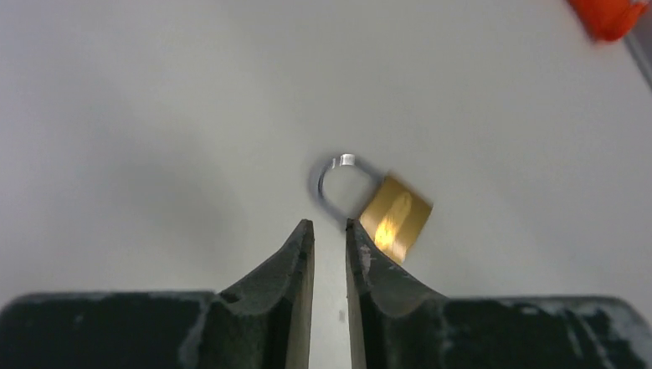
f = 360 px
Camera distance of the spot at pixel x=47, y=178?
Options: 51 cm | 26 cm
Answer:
26 cm
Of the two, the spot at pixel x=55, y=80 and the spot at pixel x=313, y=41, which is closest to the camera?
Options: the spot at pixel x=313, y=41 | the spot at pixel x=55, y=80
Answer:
the spot at pixel x=55, y=80
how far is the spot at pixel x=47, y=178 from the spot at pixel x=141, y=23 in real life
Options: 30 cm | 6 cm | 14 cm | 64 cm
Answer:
14 cm
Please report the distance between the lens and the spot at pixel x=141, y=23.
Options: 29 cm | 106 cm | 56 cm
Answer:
29 cm
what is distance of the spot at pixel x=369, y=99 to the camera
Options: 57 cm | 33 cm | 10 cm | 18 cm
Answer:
33 cm
